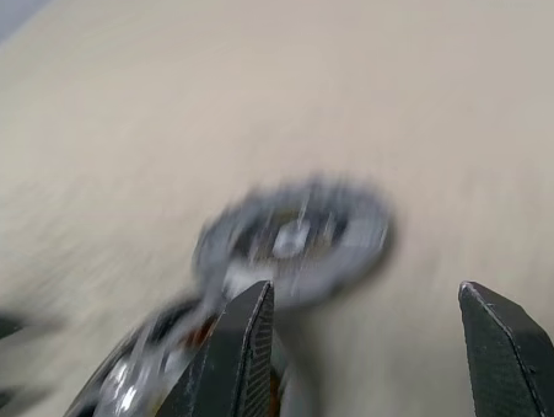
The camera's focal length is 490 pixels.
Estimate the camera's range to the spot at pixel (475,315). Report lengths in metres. Around 0.091 metres.
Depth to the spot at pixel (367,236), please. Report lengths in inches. Around 7.8 inches.
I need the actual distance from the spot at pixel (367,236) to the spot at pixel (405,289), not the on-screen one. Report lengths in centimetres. Around 2.6 centimetres.
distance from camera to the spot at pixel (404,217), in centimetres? Around 21.1 centimetres.
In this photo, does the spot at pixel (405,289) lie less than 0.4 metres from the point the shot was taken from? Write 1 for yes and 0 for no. 1
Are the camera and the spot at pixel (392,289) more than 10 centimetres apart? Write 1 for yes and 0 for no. 1
